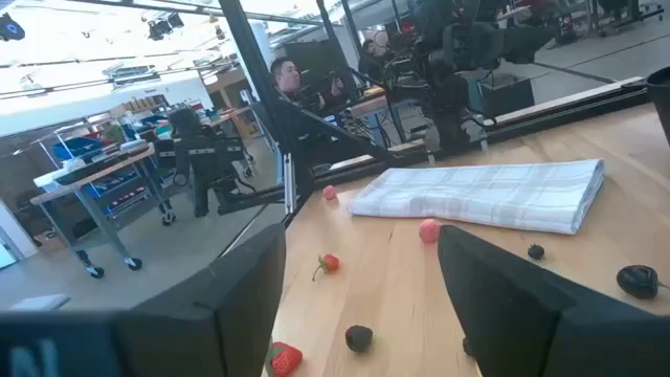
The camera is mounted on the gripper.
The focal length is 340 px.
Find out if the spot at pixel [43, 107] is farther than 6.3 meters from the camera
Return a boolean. False
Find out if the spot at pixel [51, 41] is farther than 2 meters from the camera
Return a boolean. True
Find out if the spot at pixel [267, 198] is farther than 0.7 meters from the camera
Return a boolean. True
